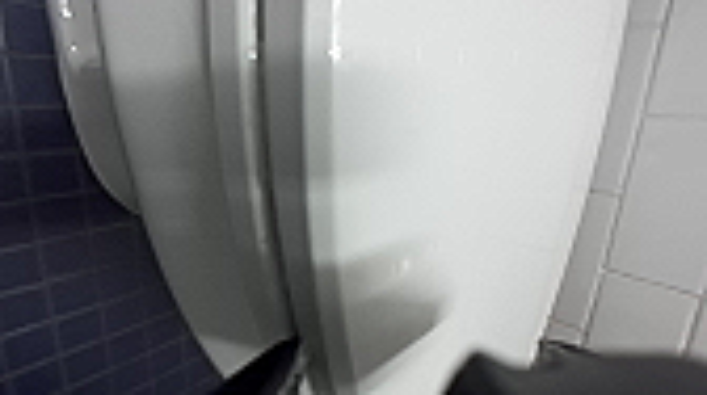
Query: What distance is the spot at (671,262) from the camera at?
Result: Approximately 35.9 centimeters.
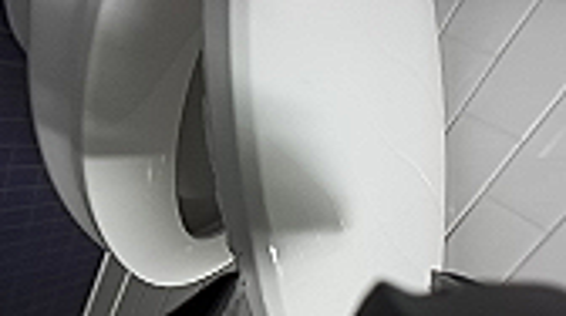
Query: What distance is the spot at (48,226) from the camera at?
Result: Approximately 69.0 centimeters.
